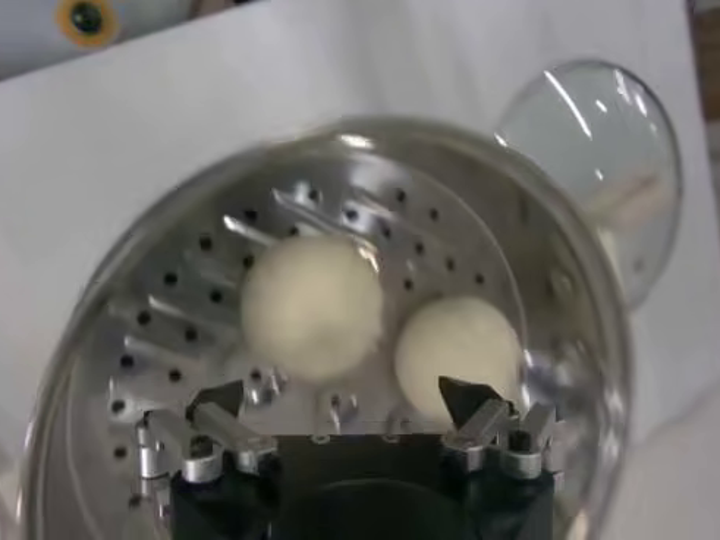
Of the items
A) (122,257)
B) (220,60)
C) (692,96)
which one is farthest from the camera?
(692,96)

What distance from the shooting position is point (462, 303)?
286 millimetres

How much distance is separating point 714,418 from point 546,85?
47.0 cm

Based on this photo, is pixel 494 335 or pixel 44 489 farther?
pixel 494 335

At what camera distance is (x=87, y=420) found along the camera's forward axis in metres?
0.222

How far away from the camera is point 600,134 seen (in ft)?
1.793

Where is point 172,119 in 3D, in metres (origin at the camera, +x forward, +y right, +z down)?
(0.366, -0.146, -0.116)

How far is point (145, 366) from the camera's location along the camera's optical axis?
231mm

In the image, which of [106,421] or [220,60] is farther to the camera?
[220,60]

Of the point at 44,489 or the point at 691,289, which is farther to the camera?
the point at 691,289

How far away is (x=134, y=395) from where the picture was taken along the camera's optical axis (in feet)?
0.756

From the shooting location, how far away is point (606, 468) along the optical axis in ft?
0.939

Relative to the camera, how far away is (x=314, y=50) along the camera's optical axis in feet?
1.338

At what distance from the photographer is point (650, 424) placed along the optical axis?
62.2 centimetres

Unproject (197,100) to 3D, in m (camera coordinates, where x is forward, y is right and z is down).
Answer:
(0.373, -0.128, -0.133)

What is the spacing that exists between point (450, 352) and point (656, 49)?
50.2 cm

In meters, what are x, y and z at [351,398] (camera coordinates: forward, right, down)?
(0.284, -0.006, 0.075)

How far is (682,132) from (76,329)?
0.669 metres

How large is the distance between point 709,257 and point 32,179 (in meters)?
0.741

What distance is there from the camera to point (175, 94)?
14.40 inches

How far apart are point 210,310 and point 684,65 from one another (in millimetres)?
618

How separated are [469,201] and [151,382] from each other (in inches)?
8.09

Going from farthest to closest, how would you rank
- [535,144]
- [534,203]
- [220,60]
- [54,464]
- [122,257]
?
[535,144], [220,60], [534,203], [54,464], [122,257]
